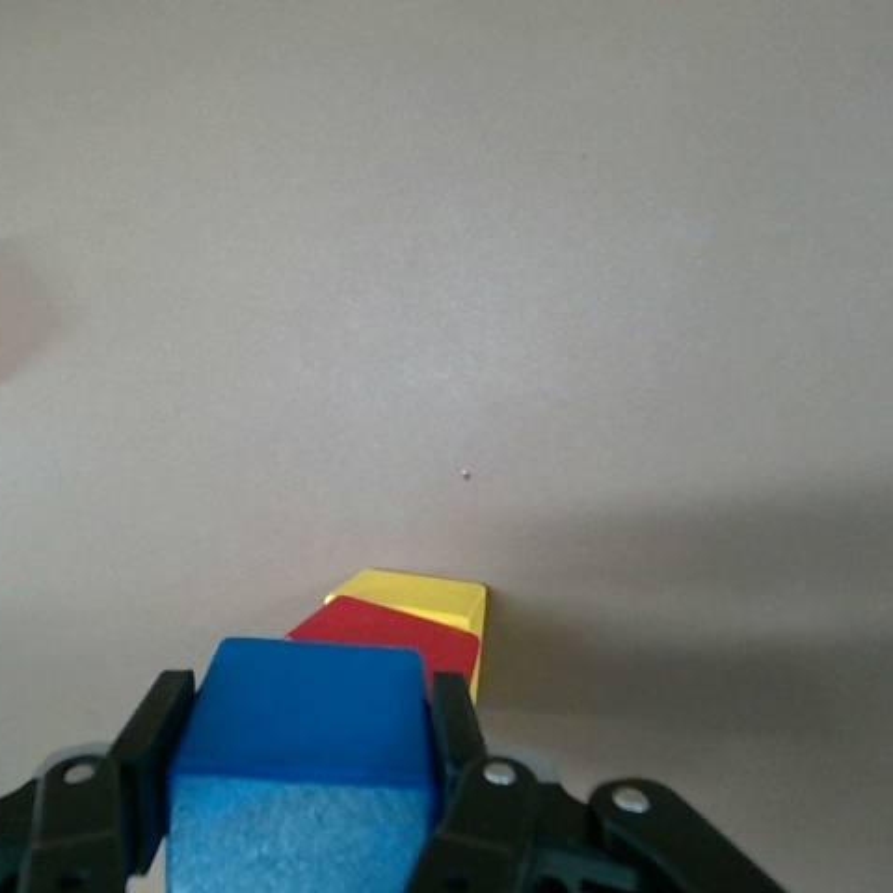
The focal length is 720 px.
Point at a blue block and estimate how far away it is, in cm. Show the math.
Pixel: (304, 789)
Opposite edges: (170, 765), (432, 765)
Size in the image = 432 - 170 = 262 px
True size: about 4.5 cm
Distance = focal length * true size / size in the image = 720 * 4.5 / 262 = 12.4 cm
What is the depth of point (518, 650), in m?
0.27
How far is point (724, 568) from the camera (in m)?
0.25
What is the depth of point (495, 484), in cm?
27.3
